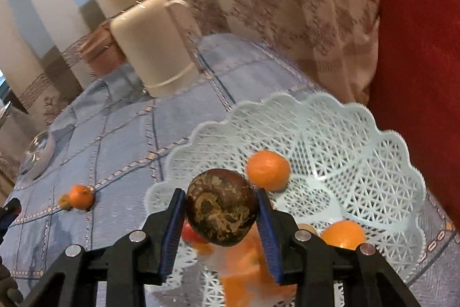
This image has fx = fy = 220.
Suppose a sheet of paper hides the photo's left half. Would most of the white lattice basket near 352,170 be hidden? No.
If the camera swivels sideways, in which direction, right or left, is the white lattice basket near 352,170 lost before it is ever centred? Left.
